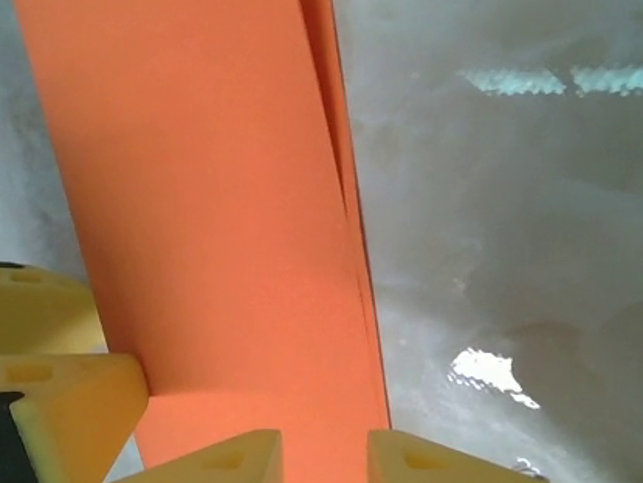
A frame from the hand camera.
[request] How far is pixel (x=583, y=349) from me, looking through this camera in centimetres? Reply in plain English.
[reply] The depth is 9.0 centimeters.
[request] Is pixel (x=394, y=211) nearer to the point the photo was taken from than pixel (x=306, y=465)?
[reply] yes
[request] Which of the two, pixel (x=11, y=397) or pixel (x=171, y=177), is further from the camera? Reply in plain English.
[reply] It's pixel (x=171, y=177).
